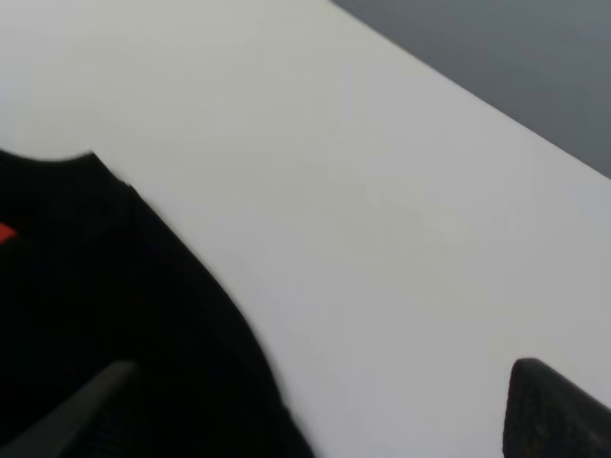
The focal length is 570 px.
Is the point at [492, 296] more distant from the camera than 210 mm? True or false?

True.

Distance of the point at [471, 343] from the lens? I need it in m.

0.257 m.

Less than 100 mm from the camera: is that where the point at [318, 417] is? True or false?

False.

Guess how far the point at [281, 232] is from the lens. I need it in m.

0.264 m.

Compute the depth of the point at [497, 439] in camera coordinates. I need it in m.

0.248 m.

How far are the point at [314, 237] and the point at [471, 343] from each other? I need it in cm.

8.4 cm.

